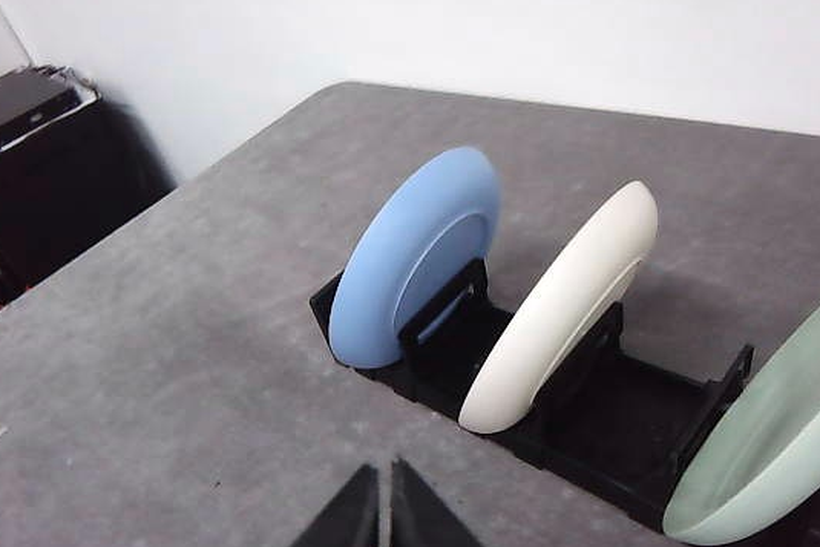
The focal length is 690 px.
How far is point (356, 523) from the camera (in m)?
0.103
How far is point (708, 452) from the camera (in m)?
0.457
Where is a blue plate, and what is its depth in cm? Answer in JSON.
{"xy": [436, 224], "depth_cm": 48.7}
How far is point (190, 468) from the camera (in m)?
0.596
